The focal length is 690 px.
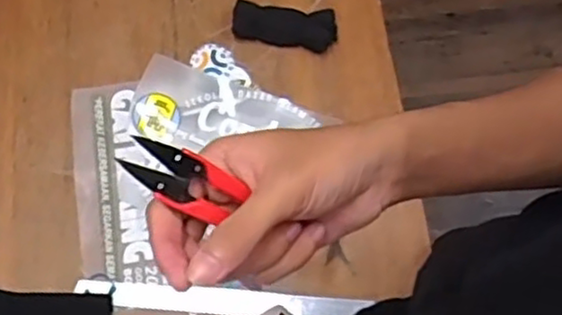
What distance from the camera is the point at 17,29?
890 mm

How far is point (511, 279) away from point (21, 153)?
2.027 feet

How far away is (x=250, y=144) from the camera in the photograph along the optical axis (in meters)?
0.354

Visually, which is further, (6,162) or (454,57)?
(454,57)

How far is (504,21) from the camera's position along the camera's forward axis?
5.885 ft

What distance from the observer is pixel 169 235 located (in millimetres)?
327

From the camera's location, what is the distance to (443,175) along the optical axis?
1.294ft

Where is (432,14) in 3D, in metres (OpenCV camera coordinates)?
(0.401, -0.378, 1.807)

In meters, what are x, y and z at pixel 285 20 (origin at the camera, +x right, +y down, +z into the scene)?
(0.005, -0.174, 0.872)

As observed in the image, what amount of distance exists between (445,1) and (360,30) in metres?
1.037

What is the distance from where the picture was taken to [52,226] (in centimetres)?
80.4

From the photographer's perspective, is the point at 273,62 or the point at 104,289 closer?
the point at 104,289

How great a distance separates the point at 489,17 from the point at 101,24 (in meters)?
1.212

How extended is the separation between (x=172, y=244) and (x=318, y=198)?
0.073 metres

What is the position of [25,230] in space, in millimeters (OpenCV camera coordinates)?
(-295, 84, 802)

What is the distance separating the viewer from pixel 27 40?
0.887 m

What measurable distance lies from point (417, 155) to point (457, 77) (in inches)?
56.83

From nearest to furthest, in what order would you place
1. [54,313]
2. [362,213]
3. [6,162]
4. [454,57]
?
[362,213] < [54,313] < [6,162] < [454,57]

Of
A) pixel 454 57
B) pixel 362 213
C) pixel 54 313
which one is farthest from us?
pixel 454 57

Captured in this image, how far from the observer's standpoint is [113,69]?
88.6cm

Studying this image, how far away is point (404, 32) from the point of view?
5.846 feet

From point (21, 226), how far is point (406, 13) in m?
1.270

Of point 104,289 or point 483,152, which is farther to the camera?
point 104,289
